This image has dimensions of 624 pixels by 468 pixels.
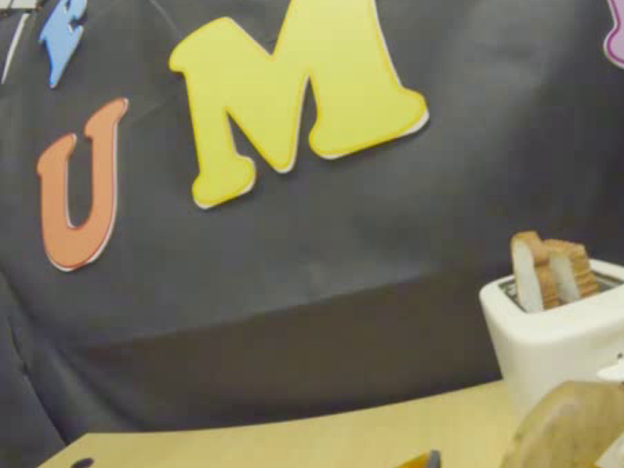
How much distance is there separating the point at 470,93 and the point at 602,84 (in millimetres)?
150

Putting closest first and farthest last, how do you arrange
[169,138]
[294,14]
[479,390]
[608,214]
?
[608,214] → [479,390] → [294,14] → [169,138]

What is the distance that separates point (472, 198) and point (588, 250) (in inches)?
5.89

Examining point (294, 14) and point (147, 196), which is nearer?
point (294, 14)

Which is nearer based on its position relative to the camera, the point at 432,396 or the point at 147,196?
the point at 432,396

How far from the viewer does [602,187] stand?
1.377 ft

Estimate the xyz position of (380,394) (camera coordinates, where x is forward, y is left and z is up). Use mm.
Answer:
(569, -83, -240)

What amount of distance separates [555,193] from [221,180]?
442 mm

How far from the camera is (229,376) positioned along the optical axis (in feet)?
2.173

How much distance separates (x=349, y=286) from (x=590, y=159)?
1.081ft

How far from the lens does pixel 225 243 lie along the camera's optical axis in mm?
640

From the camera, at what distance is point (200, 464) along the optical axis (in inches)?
21.48

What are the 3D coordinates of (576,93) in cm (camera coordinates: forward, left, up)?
(41.5, -27.0, 18.7)

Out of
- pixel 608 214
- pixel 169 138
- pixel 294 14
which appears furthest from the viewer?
pixel 169 138

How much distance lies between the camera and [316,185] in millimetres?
570

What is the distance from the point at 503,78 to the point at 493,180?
135 millimetres

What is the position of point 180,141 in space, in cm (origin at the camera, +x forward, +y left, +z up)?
(68.5, 21.7, 16.4)

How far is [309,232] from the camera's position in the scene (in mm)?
577

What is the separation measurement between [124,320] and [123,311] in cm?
1.9

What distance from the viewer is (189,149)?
2.211 feet

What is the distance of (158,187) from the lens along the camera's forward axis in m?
0.707

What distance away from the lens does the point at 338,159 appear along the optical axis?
554 millimetres

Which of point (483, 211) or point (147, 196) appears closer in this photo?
point (483, 211)
